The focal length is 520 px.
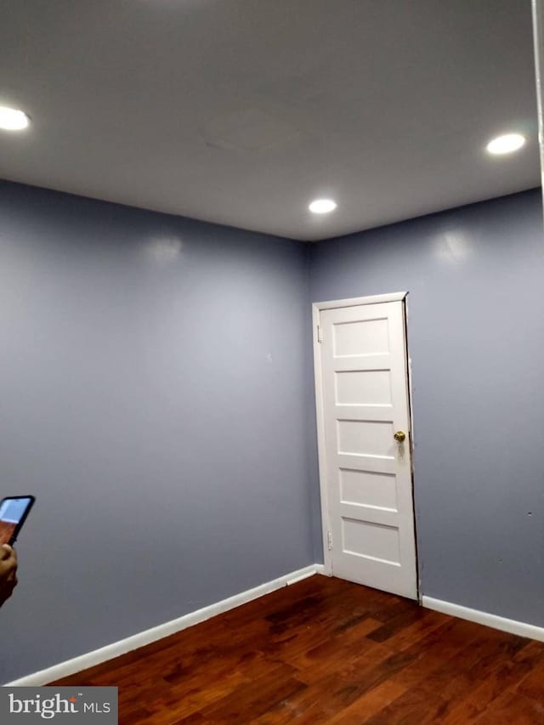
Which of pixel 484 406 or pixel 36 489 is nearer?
pixel 36 489

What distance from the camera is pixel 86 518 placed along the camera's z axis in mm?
2777

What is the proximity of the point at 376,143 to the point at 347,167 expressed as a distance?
0.27m

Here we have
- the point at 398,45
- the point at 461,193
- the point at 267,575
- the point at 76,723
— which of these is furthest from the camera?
the point at 267,575

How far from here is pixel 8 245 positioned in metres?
2.58

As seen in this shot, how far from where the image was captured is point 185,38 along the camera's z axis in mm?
1531

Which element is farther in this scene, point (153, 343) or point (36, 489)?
point (153, 343)

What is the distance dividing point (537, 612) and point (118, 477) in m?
2.47

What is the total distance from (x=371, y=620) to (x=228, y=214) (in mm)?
2690

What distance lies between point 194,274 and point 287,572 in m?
2.25

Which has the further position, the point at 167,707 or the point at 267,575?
the point at 267,575

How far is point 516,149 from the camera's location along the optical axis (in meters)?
2.40

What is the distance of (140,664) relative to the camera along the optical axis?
2748 mm

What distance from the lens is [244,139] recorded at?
7.23 ft

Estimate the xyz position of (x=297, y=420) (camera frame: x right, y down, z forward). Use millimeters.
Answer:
(192, 443, 3963)

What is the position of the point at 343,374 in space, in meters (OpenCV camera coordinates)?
(0.54, 0.09, 3.85)

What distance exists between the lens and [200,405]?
10.9 feet

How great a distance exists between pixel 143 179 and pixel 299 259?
1.68 metres

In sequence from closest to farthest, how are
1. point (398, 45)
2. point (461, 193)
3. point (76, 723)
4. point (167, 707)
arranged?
point (398, 45), point (76, 723), point (167, 707), point (461, 193)

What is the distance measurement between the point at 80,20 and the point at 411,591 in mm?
3511

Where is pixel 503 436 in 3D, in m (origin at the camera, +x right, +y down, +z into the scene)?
(1.36, 0.43, 3.03)

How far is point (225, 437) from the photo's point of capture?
3.46 m

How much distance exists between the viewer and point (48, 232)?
8.91 ft
